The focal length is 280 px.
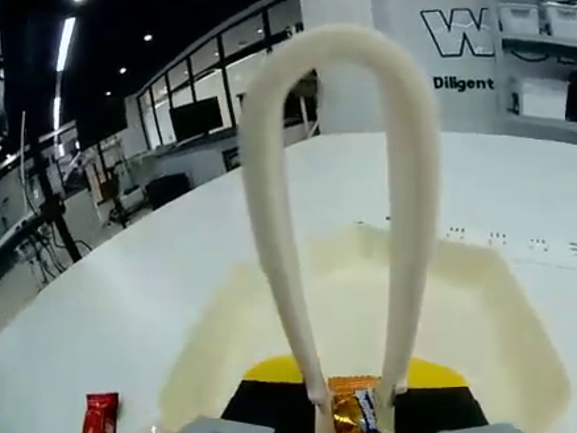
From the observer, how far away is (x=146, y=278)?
1.030 ft

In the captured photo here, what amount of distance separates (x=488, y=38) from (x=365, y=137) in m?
1.877

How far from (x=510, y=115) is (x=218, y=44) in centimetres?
396.7

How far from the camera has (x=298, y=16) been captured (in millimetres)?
2706

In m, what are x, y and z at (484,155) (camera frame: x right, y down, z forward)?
(0.381, -0.130, 0.444)

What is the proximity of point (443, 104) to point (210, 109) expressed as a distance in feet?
7.227

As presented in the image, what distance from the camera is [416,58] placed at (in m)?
1.908

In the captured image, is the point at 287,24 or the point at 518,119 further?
the point at 287,24

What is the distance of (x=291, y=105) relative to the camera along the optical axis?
2.397 m

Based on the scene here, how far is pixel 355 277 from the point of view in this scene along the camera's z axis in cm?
20.7

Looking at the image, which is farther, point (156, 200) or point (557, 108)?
point (156, 200)

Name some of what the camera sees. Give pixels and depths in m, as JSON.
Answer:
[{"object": "container", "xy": [505, 337], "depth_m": 0.106}, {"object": "candy", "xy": [357, 413], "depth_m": 0.093}]

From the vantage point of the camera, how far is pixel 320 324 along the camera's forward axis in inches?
6.89

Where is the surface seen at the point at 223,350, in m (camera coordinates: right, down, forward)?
(-0.045, 0.084, 0.161)

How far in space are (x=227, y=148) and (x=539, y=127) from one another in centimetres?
225.0

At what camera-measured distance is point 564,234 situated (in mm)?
176

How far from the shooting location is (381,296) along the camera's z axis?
182mm

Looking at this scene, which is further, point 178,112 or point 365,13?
point 178,112
